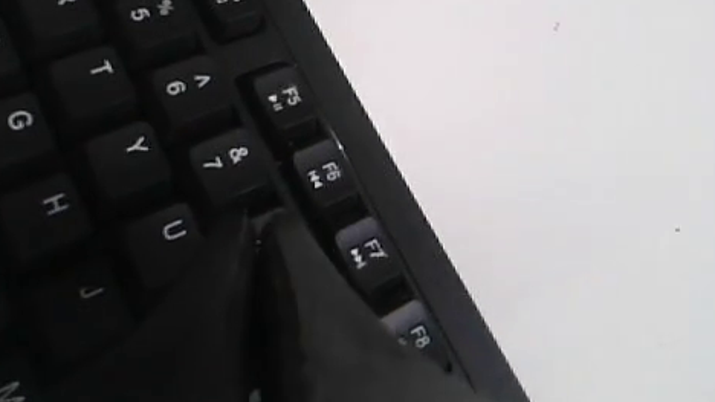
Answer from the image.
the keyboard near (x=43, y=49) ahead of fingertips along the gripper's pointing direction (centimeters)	5.2
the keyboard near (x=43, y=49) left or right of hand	left
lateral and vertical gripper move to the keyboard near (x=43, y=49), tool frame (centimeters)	left: 4.4 and up: 2.7
